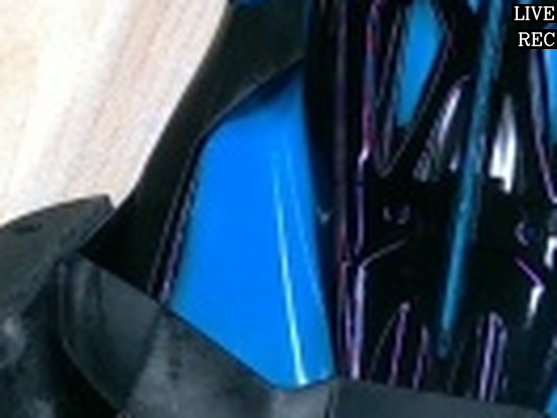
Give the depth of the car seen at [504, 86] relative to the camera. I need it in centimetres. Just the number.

8.0

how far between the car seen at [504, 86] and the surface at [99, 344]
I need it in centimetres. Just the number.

4.1

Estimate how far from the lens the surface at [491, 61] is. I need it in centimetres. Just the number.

8.1

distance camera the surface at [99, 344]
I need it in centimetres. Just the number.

7.6

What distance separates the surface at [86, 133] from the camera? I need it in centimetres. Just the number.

13.2

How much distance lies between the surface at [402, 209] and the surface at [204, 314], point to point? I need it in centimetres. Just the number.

1.9

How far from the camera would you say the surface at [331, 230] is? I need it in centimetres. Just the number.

8.0

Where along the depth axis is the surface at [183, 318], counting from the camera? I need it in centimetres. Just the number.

7.8

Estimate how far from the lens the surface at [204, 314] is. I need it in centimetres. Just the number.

7.8

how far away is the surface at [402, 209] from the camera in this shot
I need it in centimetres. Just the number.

7.8

